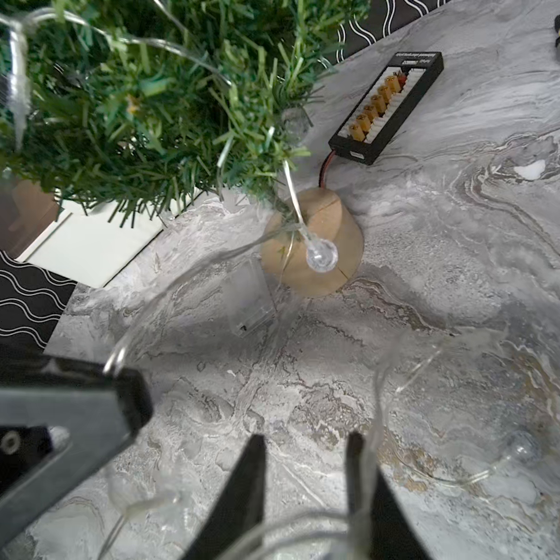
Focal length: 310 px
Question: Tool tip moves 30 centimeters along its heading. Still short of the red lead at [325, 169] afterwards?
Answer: yep

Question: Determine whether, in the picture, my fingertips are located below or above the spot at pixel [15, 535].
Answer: In the picture, the fingertips are above the spot at pixel [15, 535].

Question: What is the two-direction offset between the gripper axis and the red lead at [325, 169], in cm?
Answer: Jog 1.5 centimeters right and 2.1 centimeters up.

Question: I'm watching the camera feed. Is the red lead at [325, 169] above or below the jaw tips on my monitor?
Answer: In the 2D image, the red lead at [325, 169] is above the jaw tips.

